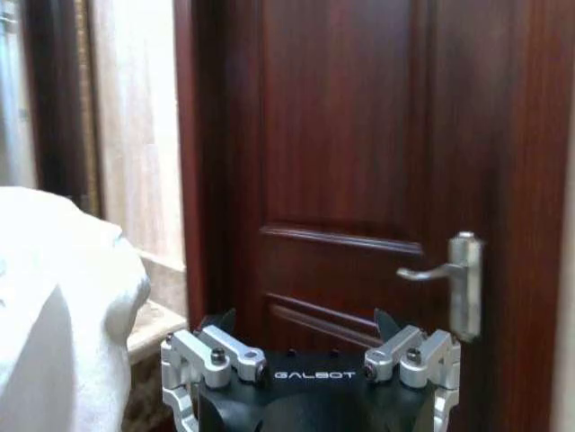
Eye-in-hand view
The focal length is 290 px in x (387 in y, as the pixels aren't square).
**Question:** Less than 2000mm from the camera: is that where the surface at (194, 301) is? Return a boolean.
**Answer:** true

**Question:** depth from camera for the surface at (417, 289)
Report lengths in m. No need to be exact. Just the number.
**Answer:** 0.57

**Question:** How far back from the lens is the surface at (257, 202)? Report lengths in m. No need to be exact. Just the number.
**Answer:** 0.82

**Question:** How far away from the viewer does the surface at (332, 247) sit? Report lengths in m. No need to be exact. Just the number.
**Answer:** 0.68

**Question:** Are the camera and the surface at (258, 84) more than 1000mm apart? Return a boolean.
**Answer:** false

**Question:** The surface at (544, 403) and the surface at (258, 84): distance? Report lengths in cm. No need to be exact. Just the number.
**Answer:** 74

